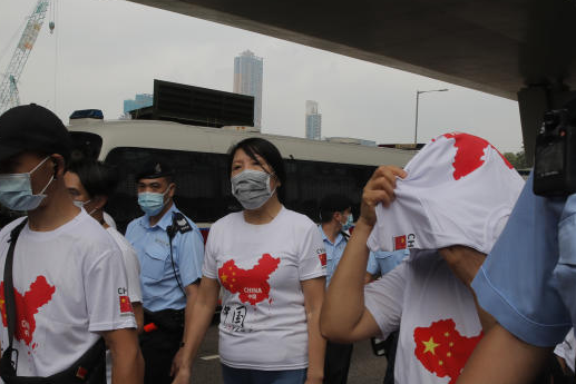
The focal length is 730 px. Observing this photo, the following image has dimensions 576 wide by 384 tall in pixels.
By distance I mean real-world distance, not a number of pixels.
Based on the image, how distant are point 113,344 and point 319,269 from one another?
1.39 m

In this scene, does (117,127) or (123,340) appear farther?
(117,127)

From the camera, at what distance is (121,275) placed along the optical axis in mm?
2826

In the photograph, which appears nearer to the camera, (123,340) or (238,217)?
(123,340)

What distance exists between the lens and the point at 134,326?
278 cm

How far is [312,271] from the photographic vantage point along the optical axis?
383 cm

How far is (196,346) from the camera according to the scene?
4.14m

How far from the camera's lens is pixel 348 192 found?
16.1 m

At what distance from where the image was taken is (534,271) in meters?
1.54

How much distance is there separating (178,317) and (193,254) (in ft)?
1.45

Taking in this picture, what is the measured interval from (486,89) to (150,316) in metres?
26.7

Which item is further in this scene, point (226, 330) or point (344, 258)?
point (226, 330)

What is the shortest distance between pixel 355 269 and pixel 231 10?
15577mm

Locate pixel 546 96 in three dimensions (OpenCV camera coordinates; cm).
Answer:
(956, -352, 2714)

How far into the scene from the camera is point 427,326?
2.39 meters

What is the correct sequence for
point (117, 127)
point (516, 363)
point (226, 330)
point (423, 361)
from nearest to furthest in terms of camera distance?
point (516, 363), point (423, 361), point (226, 330), point (117, 127)

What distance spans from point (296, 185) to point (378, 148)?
10.4ft

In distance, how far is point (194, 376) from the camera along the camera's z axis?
819cm

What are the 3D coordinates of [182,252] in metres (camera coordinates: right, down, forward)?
(-0.73, 0.42, 5.06)

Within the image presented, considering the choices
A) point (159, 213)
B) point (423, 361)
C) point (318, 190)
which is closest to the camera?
point (423, 361)

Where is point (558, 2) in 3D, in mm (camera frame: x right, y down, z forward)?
(5909, -4115, 16147)

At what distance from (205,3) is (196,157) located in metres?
5.07

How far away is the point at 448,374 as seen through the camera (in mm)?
2279
